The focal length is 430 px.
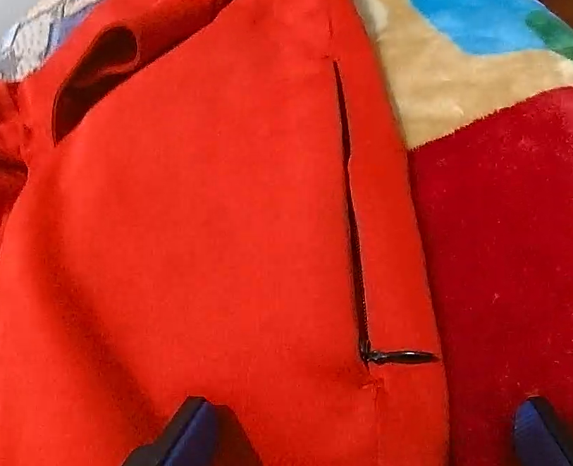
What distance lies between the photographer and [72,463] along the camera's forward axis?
0.355 ft

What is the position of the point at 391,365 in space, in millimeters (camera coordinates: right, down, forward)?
(27, 34, 107)

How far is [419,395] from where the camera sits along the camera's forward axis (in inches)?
4.01

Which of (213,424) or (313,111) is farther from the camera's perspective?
(313,111)

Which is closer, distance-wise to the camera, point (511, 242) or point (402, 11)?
point (511, 242)

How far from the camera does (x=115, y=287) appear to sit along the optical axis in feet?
0.497

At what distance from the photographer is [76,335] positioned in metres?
0.139

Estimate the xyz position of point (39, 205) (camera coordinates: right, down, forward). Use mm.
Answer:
(-122, -17, 189)

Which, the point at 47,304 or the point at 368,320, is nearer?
the point at 368,320

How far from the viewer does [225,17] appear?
238mm

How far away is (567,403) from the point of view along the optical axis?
92mm

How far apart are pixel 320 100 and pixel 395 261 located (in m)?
0.077

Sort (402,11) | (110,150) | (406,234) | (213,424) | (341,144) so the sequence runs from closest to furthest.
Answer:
1. (213,424)
2. (406,234)
3. (341,144)
4. (110,150)
5. (402,11)

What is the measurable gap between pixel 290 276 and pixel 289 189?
33mm

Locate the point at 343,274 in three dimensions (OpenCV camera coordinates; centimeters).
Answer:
(1.6, 1.2, 12.3)

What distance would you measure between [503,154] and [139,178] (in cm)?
14.4

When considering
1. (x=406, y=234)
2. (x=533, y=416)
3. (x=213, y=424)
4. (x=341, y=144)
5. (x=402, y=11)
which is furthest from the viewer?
(x=402, y=11)

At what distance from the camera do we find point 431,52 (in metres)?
0.196

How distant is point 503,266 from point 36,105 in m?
0.421

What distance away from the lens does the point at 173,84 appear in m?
0.211

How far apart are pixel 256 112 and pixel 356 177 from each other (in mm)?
60

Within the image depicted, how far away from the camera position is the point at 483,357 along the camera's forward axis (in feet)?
0.355

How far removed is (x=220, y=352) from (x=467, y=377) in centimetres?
7.1
